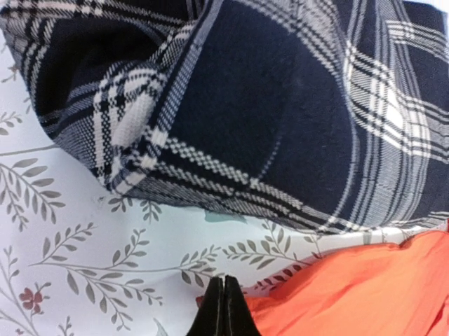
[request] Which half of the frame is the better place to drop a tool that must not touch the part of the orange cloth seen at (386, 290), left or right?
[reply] Left.
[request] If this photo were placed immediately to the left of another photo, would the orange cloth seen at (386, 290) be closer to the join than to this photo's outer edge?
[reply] Yes.
